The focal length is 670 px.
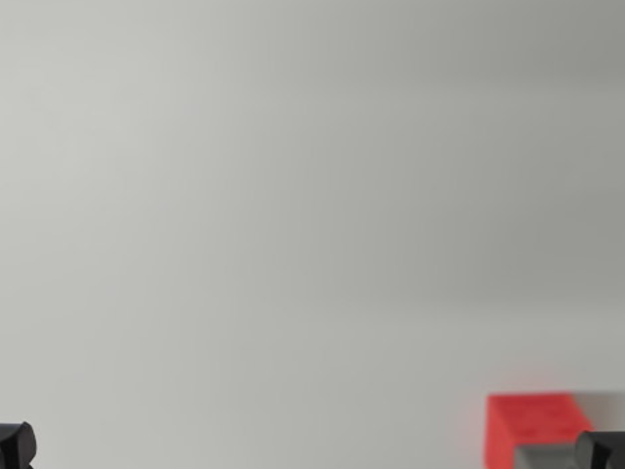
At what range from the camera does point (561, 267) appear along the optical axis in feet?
1.404

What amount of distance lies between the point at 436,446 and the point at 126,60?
31.7 centimetres

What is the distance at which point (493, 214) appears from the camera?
1.371 feet

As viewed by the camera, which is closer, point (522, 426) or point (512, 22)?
point (512, 22)

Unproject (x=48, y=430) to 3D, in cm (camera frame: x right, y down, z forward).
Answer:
(-17.6, 13.1, 44.8)

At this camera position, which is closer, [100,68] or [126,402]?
[100,68]

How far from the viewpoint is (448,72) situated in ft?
1.296

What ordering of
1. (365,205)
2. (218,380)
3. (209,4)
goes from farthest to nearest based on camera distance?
1. (218,380)
2. (365,205)
3. (209,4)

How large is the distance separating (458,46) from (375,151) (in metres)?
0.075

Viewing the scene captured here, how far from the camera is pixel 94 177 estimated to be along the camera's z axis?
0.406 metres

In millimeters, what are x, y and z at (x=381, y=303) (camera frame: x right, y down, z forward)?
(44, 45, 431)

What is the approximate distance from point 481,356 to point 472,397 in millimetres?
31

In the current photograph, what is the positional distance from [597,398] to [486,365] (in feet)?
0.266

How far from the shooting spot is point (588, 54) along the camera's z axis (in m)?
0.394

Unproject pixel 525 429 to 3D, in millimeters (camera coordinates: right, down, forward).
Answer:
(132, 121, 413)

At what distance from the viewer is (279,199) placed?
412 mm

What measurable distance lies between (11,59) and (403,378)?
30.6 centimetres

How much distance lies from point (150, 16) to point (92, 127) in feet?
0.233

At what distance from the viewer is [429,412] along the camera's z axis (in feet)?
1.486

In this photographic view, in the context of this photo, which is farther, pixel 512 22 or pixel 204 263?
pixel 204 263

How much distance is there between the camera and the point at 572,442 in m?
0.400

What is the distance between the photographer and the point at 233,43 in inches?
15.28

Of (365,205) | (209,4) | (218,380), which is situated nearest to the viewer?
(209,4)
